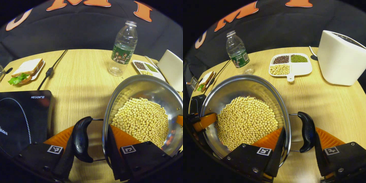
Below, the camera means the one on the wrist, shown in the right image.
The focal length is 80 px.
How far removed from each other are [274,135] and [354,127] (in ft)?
0.65

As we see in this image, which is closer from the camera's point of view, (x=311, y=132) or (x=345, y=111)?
(x=311, y=132)

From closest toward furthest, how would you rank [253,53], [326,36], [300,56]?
[326,36] < [300,56] < [253,53]

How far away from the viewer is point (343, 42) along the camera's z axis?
0.303ft

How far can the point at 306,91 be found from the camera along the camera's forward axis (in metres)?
0.21

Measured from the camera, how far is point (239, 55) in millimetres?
212

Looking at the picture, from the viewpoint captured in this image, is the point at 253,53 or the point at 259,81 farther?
the point at 253,53

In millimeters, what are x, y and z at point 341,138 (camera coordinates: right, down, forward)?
(145, 127, 111)

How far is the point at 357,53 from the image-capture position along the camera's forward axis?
0.08 meters

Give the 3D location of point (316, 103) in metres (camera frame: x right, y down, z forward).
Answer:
(0.103, 0.035, 0.181)

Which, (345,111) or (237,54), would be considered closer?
(345,111)

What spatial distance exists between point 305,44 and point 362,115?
0.52 m

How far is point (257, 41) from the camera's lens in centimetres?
42.6

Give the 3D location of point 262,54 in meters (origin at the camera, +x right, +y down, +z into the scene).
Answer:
(-0.074, -0.216, 0.388)

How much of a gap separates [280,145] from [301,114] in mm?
66

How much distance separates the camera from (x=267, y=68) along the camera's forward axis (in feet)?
0.99

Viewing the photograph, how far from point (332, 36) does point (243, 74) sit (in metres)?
0.25

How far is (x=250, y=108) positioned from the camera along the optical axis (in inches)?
8.02

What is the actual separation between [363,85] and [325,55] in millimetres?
477

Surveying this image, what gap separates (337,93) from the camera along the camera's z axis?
0.18 meters

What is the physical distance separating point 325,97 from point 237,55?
289 mm

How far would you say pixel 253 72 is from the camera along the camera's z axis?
0.996 feet

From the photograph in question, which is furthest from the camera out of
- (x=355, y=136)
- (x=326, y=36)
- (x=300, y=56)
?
(x=300, y=56)
